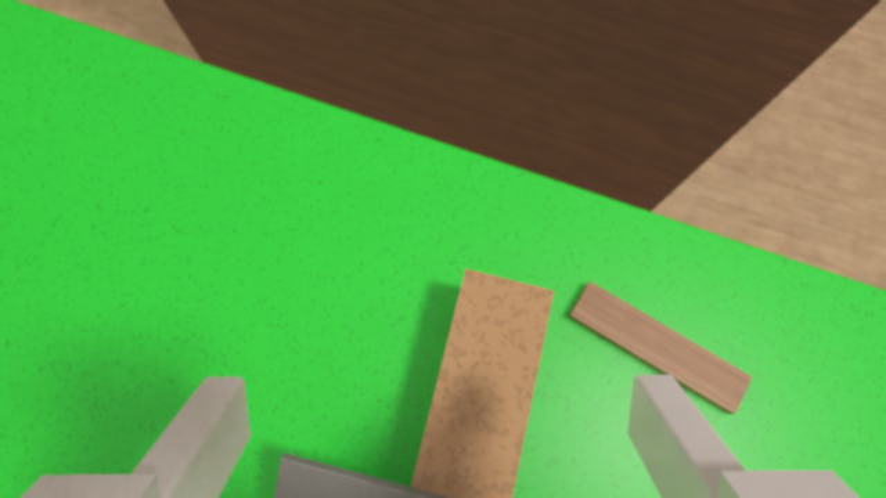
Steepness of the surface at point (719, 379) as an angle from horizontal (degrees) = 0
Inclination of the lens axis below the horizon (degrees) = 74
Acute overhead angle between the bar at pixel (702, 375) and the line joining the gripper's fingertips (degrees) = 32
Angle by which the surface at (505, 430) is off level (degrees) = 0
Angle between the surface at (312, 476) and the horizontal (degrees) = 31
